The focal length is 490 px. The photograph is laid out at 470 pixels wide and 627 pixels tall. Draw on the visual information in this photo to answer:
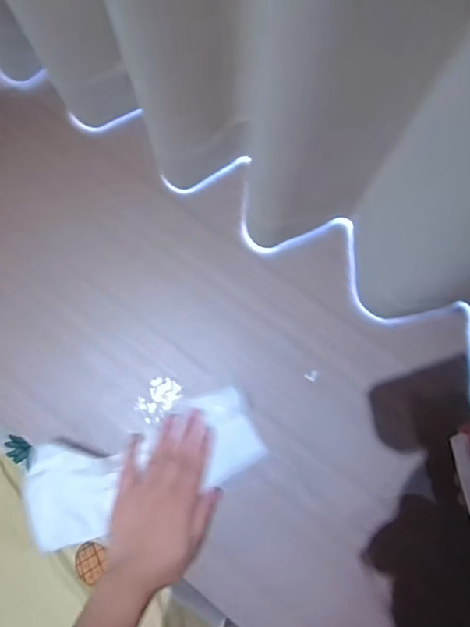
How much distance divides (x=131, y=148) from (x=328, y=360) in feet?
1.147

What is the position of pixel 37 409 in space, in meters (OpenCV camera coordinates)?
(-0.217, 0.103, 0.547)

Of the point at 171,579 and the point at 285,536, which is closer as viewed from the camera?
the point at 171,579

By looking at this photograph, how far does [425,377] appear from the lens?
0.548 metres

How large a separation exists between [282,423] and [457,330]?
21.8cm

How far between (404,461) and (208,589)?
23.6 centimetres

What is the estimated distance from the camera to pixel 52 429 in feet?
1.779

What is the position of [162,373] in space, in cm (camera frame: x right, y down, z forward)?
(-8.1, 6.5, 55.1)

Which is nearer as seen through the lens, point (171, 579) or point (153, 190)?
point (171, 579)

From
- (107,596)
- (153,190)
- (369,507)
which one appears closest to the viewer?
(107,596)

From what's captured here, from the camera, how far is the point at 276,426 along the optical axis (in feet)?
1.768

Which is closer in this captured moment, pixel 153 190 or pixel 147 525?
pixel 147 525

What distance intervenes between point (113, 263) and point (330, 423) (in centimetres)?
30.3

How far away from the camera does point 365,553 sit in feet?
1.718

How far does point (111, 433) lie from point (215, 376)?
12.8 cm

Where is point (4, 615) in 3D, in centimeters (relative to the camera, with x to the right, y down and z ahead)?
(-38.6, 50.0, 86.4)

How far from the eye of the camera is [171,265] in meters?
0.570

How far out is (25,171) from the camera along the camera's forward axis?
0.596m

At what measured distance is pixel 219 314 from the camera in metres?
0.557

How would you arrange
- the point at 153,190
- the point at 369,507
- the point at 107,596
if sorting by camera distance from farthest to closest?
the point at 153,190 > the point at 369,507 > the point at 107,596

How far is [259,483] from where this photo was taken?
1.765 ft

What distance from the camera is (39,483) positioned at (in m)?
0.495

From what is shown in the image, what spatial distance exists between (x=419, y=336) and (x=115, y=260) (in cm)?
35.6
